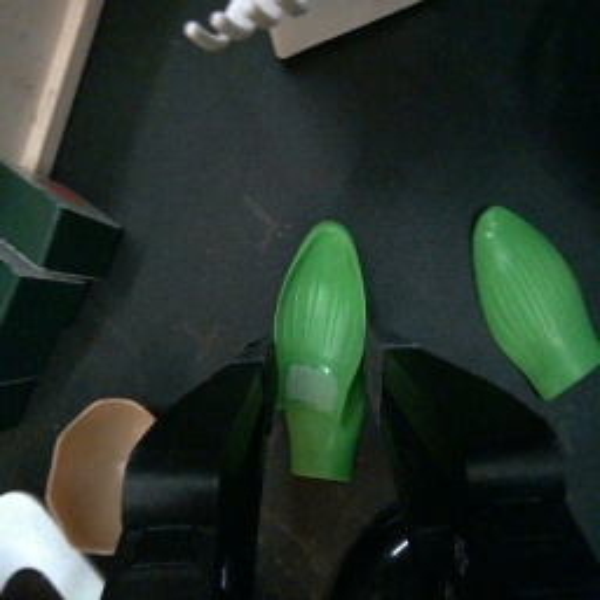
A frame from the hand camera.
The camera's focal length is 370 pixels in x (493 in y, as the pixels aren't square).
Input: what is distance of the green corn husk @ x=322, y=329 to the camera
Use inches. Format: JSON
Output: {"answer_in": 5.3}
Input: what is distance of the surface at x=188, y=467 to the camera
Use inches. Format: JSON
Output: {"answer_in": 2.8}
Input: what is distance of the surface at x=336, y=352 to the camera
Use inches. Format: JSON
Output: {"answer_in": 5.2}
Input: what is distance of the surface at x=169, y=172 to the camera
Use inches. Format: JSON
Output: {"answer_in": 7.1}
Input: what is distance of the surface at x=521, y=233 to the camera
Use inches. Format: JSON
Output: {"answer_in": 5.6}
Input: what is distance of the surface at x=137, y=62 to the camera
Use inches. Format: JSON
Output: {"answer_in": 7.4}
